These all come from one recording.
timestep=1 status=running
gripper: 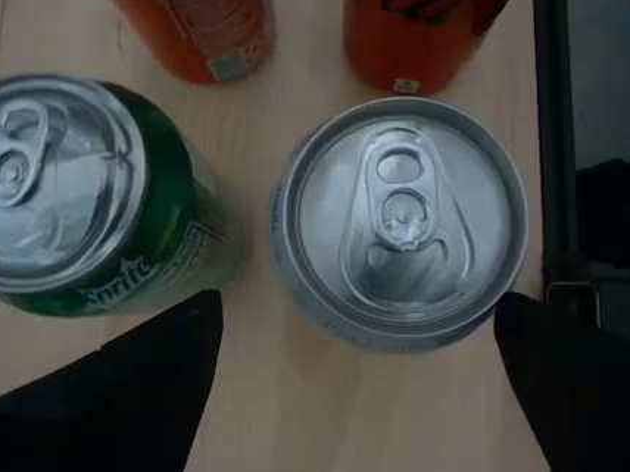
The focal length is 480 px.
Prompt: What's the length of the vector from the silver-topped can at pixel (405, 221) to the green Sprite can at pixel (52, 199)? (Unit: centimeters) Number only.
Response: 7.7

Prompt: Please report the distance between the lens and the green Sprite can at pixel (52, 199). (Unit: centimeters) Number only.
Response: 10.5

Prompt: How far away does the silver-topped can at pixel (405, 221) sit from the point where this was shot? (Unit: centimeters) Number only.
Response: 10.1

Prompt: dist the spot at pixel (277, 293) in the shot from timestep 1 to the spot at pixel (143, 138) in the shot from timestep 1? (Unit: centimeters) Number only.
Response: 13.1

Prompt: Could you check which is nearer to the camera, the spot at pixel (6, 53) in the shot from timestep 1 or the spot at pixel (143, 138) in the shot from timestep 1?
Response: spot at pixel (143, 138) in the shot from timestep 1

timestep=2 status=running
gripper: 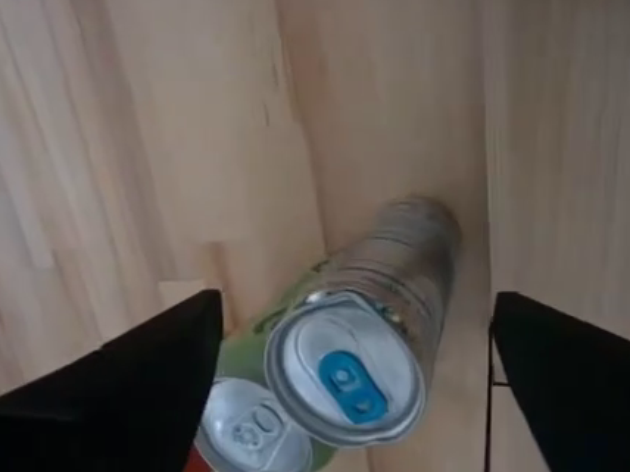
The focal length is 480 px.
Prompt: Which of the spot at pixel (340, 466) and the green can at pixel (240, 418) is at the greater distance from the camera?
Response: spot at pixel (340, 466)

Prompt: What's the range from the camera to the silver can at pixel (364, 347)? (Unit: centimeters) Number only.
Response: 14.6

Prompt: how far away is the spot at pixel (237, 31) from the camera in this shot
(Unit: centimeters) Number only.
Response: 26.6

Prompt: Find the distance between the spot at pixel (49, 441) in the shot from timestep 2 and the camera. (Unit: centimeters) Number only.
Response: 4.9

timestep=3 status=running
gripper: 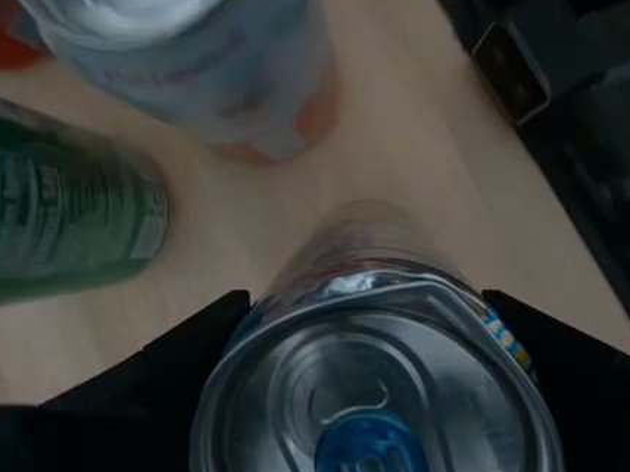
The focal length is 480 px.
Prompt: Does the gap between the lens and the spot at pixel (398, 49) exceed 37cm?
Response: no

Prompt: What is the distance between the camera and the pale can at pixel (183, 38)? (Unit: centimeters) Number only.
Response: 8.6

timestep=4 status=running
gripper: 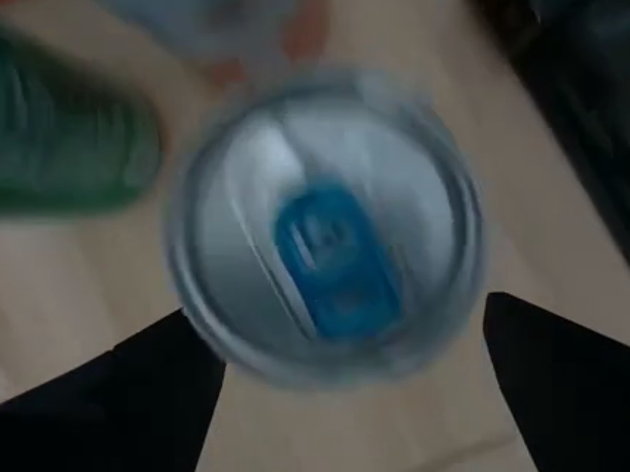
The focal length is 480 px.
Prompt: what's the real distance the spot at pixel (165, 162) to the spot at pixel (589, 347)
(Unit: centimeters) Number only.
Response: 19.1

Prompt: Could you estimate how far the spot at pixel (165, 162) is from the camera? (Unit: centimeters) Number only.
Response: 22.0

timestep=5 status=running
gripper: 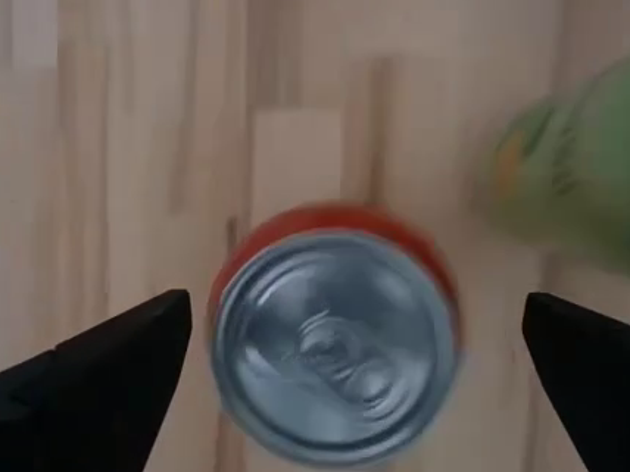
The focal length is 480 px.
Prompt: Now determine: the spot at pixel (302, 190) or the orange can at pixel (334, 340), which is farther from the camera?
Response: spot at pixel (302, 190)

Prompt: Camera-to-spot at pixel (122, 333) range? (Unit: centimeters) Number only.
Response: 8.1

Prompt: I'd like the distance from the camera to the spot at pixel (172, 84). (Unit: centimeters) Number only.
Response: 22.7

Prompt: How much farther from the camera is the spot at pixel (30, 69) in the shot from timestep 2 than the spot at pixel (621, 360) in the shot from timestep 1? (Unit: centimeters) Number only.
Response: 25.5

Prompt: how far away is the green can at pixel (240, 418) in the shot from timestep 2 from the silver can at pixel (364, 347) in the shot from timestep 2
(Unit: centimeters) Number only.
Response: 7.1

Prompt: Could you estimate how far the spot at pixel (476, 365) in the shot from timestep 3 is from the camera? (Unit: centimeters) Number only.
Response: 6.8

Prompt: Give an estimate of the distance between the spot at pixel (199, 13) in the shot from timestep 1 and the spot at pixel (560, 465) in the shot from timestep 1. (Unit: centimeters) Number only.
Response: 17.8

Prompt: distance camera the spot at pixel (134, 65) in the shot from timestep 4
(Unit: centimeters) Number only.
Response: 22.0

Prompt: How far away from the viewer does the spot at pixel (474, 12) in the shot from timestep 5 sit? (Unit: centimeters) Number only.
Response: 21.3

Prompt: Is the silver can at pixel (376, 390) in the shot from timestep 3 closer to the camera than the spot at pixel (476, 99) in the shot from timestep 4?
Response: yes

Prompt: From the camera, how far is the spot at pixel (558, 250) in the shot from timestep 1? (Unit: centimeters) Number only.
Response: 26.1

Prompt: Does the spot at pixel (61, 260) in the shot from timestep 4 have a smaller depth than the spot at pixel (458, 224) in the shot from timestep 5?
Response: no

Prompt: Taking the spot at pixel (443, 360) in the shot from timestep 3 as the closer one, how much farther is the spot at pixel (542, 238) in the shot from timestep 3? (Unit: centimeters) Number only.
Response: 16.6

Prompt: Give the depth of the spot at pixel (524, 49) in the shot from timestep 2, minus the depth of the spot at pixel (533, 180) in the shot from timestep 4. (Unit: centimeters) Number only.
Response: -5.4

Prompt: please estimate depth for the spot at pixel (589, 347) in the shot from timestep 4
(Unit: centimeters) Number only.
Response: 7.6

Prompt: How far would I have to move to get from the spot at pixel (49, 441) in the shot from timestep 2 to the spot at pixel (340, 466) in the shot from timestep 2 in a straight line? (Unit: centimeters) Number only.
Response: 32.3

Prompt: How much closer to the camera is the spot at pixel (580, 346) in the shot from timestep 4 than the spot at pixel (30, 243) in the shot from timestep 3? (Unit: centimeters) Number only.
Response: 5.0

